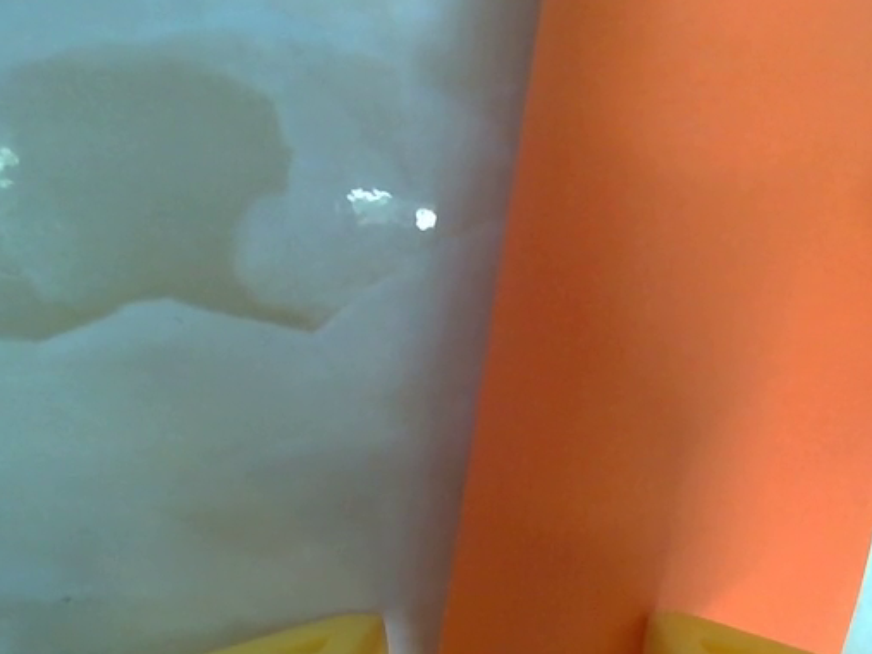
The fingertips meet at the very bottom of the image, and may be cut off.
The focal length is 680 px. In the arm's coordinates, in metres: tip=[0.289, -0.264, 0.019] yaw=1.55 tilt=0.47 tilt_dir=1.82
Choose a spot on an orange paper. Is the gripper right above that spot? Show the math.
Orange paper: pixel (726, 320)
Spot straight below the gripper: (510, 637)
Offset right in the picture ≈ 0.032 m
Offset up in the picture ≈ 0.043 m
Picture right, in the arm's axes = (cos(yaw), sin(yaw)) = (cos(1.55), sin(1.55)) = (0.021, 1.000)
Picture up, in the arm's axes = (-sin(yaw), cos(yaw)) = (-1.000, 0.021)
Move = offset right * picture right + offset up * picture up = 0.032 * (0.021, 1.000) + 0.043 * (-1.000, 0.021) = (-0.042, 0.033) m
Target = tip + move = (0.289, -0.264) + (-0.042, 0.033) = (0.247, -0.231) m
Length of the move = sqrt((-0.042)^2 + 0.033^2) = 0.053 m
Lined up (within 0.02 m)? 0.053 >= 0.02, so no
